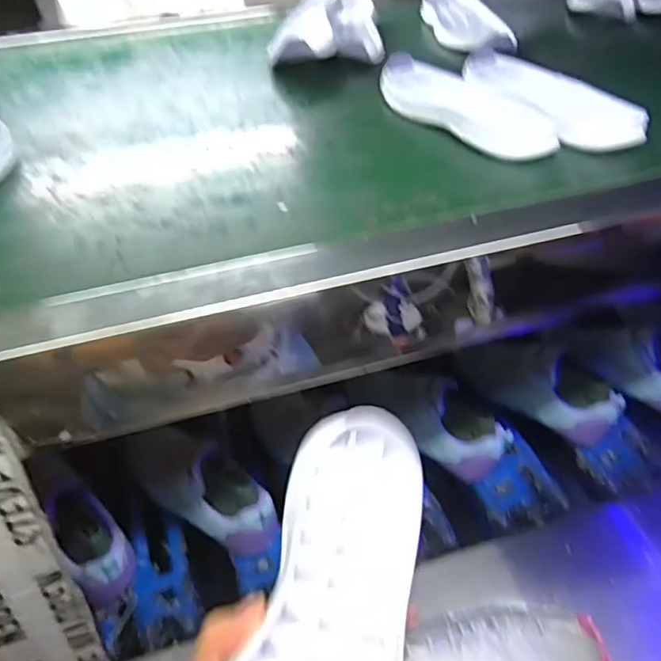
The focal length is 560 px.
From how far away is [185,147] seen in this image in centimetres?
50.8

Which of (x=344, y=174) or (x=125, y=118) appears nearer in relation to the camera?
(x=344, y=174)

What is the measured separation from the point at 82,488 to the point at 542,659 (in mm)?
467

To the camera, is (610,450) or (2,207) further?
(610,450)

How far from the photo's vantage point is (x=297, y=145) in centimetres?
51.3

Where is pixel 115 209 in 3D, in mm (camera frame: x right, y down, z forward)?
(-171, -97, 428)

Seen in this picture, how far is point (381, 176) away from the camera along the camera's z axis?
1.536 feet

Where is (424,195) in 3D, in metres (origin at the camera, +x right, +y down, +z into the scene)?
(0.073, -0.107, 0.439)

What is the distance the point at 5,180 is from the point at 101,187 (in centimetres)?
8.6

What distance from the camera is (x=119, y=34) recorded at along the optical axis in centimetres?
81.3

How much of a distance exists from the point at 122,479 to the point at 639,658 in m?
0.549

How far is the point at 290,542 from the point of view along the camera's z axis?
29.3cm

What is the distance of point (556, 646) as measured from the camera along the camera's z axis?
51.2cm

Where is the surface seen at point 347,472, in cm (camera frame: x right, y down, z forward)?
(0.9, 7.6, 30.9)

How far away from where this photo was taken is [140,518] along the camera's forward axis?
649 millimetres

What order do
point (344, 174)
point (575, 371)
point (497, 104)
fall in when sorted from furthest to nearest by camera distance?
1. point (575, 371)
2. point (497, 104)
3. point (344, 174)

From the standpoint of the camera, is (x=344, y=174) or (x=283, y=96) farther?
(x=283, y=96)

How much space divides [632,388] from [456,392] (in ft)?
0.849

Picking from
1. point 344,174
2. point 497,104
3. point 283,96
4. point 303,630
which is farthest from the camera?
point 283,96

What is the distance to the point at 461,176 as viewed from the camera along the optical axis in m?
0.465

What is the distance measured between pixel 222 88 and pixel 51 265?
1.142 feet

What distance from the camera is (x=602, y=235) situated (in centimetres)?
85.9

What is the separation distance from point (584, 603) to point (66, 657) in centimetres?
45.3
